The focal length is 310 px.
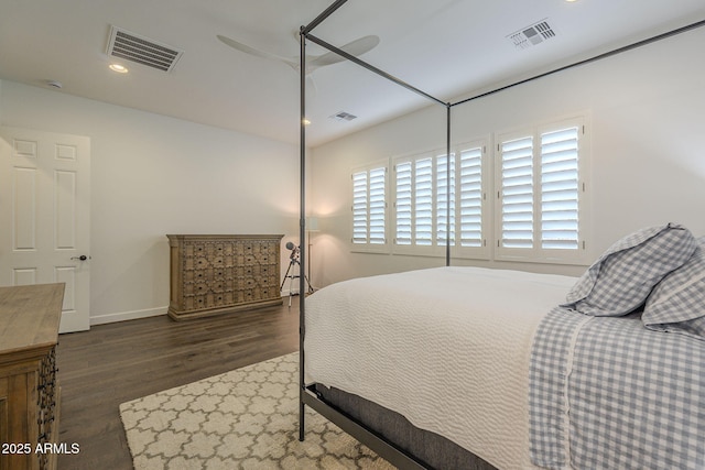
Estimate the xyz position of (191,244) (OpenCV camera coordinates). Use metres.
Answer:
(-2.15, 0.13, 4.18)

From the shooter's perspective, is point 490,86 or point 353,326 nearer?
point 353,326

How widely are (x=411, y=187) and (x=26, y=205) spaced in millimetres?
4380

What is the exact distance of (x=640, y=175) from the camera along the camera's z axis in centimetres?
254

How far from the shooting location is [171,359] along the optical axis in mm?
2891

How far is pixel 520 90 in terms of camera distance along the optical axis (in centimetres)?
318

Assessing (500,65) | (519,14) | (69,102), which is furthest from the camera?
(69,102)

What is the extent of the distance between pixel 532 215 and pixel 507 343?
2.43 m

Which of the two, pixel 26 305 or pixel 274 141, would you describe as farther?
pixel 274 141

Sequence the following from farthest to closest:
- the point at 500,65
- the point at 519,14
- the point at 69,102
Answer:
the point at 69,102
the point at 500,65
the point at 519,14

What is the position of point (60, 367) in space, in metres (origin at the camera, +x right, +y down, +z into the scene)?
(-2.52, 1.14, 2.71)

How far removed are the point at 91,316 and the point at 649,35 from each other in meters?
6.30

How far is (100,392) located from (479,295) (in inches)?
107

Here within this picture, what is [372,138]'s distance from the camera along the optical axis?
4.83 meters

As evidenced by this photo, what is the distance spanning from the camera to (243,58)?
295 centimetres

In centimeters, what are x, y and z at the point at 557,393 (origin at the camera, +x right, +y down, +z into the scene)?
(59, 45, 90)

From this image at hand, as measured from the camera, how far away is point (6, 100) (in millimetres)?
3412

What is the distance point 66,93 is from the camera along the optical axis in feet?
12.1

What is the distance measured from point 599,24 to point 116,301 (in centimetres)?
580

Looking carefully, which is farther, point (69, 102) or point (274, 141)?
point (274, 141)

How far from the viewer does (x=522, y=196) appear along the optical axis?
3.09m

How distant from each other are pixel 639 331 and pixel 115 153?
519 cm

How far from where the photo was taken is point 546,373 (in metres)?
0.92
